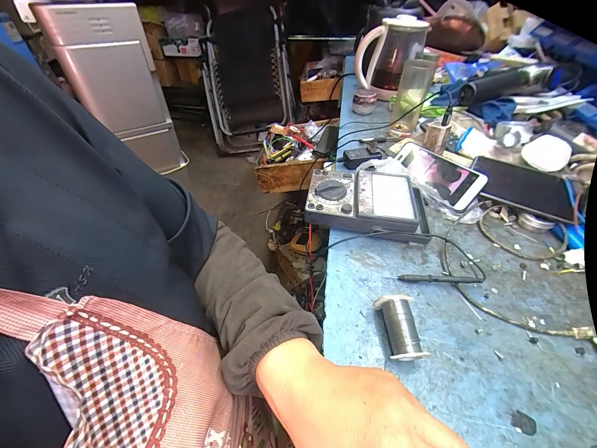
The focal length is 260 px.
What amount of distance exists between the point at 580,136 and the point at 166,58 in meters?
2.585

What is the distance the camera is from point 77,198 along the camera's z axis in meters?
0.168

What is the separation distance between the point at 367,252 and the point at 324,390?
0.698ft

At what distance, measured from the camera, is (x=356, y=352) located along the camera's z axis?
279 millimetres

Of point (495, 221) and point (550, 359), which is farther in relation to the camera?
point (495, 221)

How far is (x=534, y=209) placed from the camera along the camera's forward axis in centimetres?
40.5

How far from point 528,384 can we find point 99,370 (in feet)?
1.233

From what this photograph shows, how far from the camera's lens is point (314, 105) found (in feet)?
6.616

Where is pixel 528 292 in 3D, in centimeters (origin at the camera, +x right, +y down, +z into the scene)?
(30.1, 8.9, 33.6)

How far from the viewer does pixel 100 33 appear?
0.936 m

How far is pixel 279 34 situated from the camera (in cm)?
162.1

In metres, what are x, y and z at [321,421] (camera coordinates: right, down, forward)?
(0.017, 0.143, 0.186)

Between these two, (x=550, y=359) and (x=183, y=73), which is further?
(x=183, y=73)

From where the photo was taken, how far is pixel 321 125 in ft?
3.102

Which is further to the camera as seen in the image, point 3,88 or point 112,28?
point 112,28

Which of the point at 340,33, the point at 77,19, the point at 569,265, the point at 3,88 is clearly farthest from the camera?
the point at 340,33

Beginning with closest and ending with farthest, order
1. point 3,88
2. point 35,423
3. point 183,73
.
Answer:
1. point 35,423
2. point 3,88
3. point 183,73

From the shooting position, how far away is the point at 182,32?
6.226 ft

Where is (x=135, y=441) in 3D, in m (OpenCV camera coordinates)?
(-0.107, 0.143, 0.169)

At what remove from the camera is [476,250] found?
38.5cm

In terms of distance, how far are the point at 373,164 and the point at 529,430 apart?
36.6 cm

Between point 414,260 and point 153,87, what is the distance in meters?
1.297

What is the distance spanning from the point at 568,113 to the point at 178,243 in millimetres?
876
